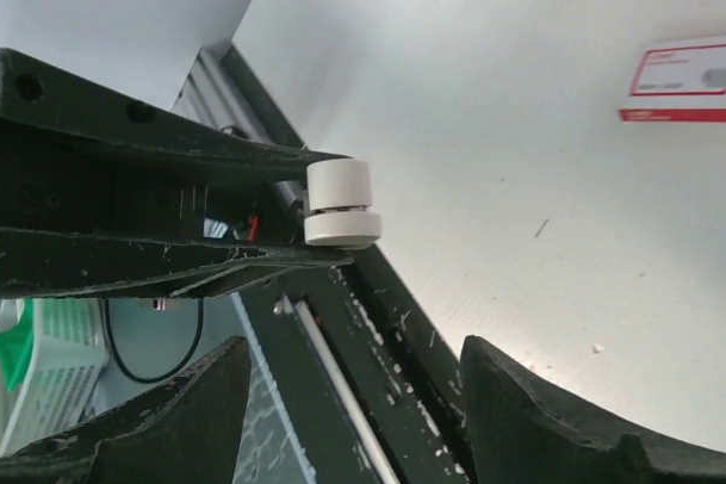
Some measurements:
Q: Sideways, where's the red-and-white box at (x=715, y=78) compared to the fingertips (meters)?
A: The off-center distance of the red-and-white box at (x=715, y=78) from the gripper centerline is 0.166 meters right.
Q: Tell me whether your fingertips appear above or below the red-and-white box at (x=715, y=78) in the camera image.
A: The fingertips appear below the red-and-white box at (x=715, y=78) in the camera image.
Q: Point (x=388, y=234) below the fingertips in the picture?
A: No.
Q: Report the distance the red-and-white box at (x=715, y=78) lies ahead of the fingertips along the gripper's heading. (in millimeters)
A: To be level with the red-and-white box at (x=715, y=78), the gripper must still advance 139 millimeters.
